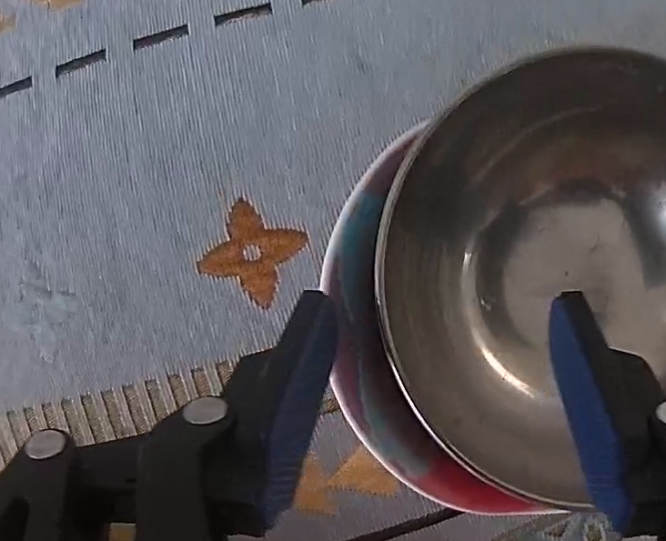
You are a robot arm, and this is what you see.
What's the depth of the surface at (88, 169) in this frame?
The surface at (88, 169) sits about 219 mm away.
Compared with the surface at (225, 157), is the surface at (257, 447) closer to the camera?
Yes.
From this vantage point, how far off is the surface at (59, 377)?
The depth is 213 mm.
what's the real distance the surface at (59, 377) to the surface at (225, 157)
Roughly 117 mm in a straight line.
